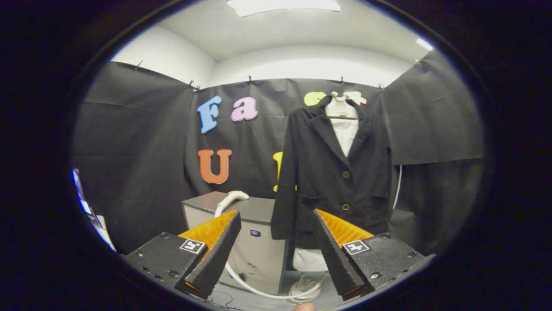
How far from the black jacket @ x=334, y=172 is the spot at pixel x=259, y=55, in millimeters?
about 1825 mm
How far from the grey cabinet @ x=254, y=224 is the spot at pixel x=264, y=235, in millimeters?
about 64 mm
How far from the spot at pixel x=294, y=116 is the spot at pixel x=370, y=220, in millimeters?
about 553 mm
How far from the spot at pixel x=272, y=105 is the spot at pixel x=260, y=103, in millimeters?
about 104 mm
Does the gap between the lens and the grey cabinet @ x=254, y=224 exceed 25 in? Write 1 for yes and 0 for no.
0
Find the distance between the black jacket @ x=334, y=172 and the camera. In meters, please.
about 0.45 m
